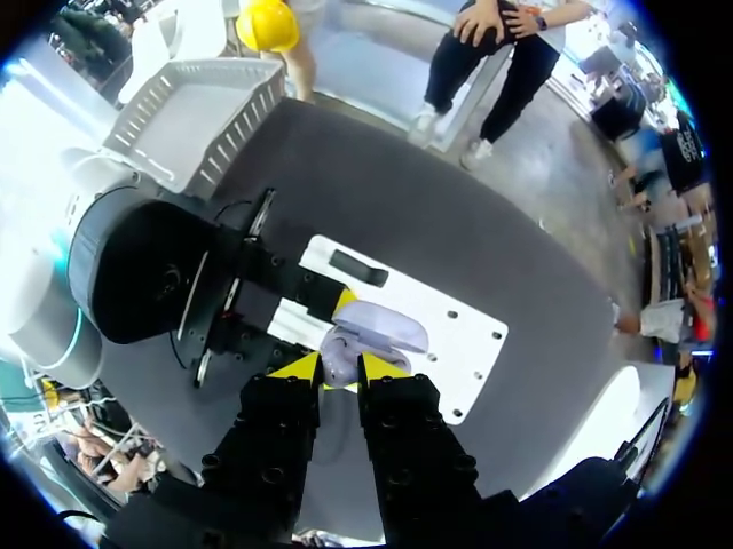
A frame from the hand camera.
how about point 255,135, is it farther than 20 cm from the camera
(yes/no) Yes
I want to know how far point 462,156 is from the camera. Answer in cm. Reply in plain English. Point 462,156 lies at roughly 107.1 cm from the camera.
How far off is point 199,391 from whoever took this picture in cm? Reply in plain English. The camera sees point 199,391 at a depth of 26.6 cm.
